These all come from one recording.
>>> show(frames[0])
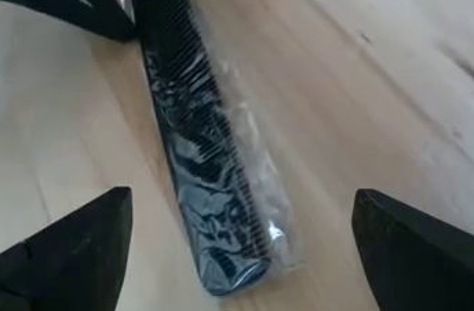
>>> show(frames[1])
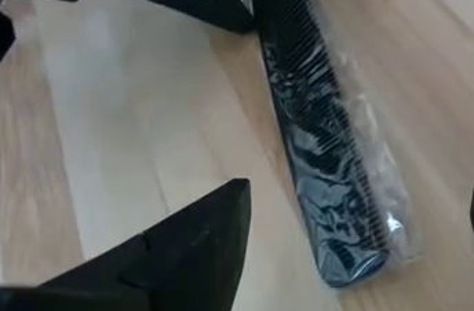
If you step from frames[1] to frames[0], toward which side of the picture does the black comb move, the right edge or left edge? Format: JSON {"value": "left edge"}
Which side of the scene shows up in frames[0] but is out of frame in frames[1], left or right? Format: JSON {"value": "right"}
